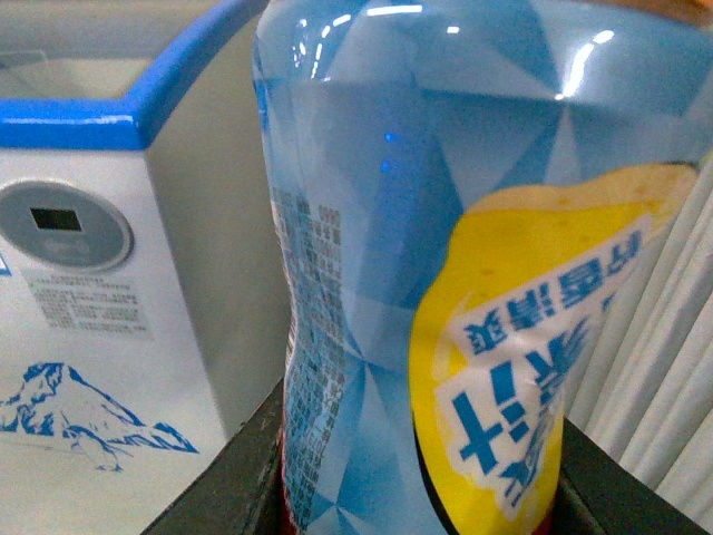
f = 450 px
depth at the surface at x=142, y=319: 0.36 metres
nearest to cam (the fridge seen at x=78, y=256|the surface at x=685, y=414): the fridge seen at x=78, y=256
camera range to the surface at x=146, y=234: 0.31 metres
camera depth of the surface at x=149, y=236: 0.31 metres
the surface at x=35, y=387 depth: 0.42 metres
